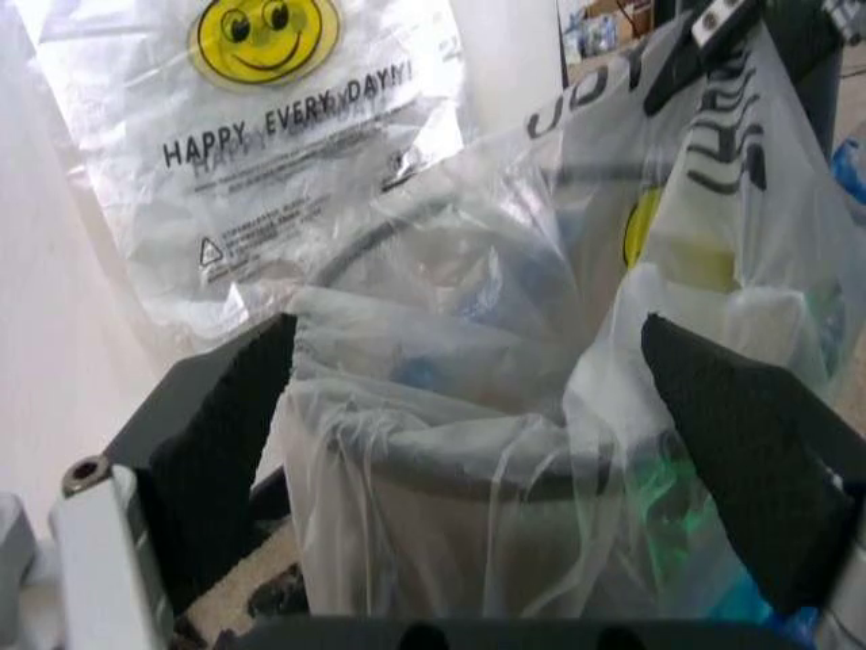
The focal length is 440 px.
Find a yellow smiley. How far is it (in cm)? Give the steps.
Location: (245, 41)
Edges: (190, 42), (336, 42)
Apparent size = 336 − 190 = 146 px
Actual size ≈ 12.2 cm
Distance = focal length × actual size / apparent size = 440 × 12.2 / 146 = 36.8 cm
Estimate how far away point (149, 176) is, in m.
0.336
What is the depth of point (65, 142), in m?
0.313
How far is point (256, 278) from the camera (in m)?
0.384
